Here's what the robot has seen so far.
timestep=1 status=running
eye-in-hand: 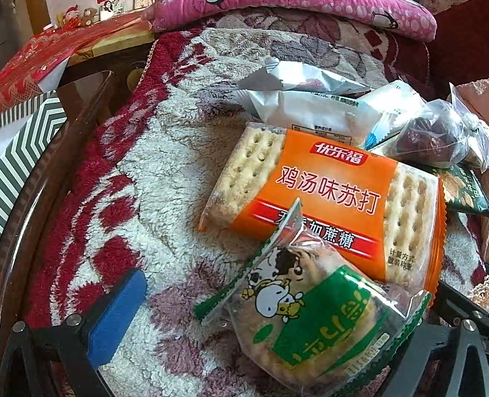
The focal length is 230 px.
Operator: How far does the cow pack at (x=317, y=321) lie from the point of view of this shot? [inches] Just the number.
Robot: 2.5
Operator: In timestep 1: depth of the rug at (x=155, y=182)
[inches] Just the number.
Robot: 5.6
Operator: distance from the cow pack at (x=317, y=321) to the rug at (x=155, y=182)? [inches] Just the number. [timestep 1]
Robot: 4.8
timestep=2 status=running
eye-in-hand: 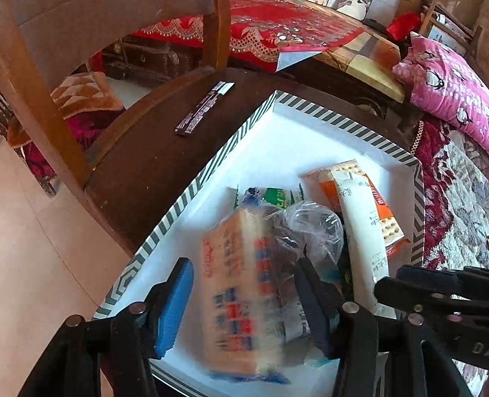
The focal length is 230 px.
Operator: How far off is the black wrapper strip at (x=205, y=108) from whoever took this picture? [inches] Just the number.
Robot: 11.8
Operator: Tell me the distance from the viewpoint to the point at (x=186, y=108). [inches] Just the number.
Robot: 12.0
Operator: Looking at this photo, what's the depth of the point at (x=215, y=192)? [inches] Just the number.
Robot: 9.0
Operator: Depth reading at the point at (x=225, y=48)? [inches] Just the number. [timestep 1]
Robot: 11.6
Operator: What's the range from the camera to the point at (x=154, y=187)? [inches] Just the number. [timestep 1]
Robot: 5.5
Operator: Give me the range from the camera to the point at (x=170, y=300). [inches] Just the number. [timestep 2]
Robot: 3.2
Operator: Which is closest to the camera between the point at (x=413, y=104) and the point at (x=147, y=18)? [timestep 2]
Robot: point at (x=147, y=18)
